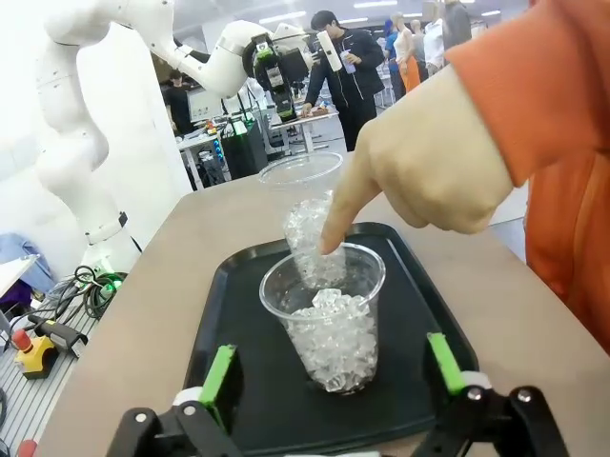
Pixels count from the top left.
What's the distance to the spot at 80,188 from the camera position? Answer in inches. around 26.3 inches
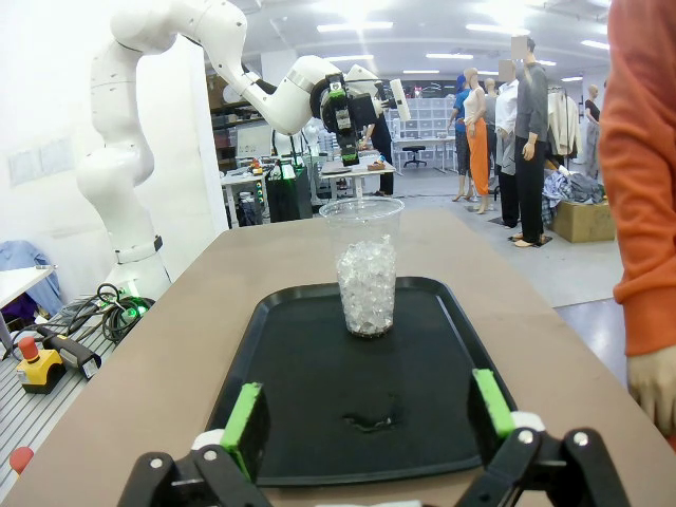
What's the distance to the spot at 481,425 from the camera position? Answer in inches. around 4.5 inches
